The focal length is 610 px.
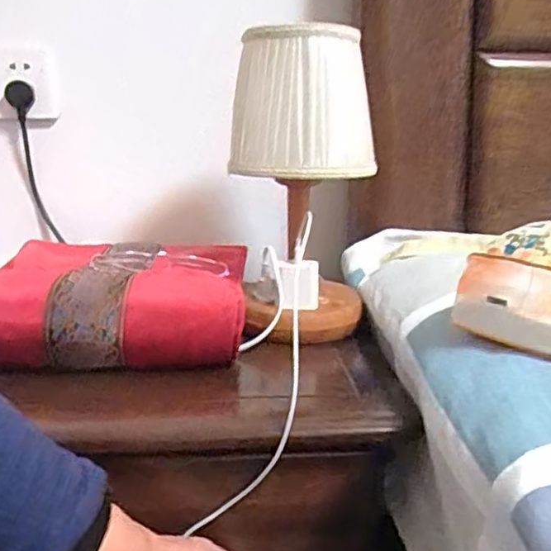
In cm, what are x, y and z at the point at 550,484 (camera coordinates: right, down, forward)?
(13.6, 10.3, 30.6)

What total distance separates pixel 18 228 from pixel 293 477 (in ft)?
1.706

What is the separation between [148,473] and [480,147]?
48.7 centimetres

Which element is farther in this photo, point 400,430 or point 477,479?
point 400,430

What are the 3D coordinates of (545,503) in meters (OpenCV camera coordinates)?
(0.130, 0.110, 0.298)

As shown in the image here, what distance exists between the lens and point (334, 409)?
48.4 centimetres

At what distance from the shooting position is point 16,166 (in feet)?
2.518

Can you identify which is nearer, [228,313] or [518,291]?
[518,291]

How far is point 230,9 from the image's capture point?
53.6cm

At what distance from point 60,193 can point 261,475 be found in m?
0.498

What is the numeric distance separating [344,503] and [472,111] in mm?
428

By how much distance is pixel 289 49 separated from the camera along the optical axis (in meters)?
0.529

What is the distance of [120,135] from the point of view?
0.744 meters

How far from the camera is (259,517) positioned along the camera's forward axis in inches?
19.23

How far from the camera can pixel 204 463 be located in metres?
0.470

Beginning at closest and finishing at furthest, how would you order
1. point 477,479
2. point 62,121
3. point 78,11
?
point 477,479 < point 78,11 < point 62,121

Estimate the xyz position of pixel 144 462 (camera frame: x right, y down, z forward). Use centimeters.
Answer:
(-10.0, 14.3, 46.6)

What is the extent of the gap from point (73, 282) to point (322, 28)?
1.004ft

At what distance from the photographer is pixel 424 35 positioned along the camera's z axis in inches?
26.81

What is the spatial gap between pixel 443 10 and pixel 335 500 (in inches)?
20.20

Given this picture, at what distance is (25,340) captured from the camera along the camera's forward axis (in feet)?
1.629

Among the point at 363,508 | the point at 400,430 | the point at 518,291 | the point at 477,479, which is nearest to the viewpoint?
the point at 477,479

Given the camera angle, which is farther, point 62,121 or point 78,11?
point 62,121
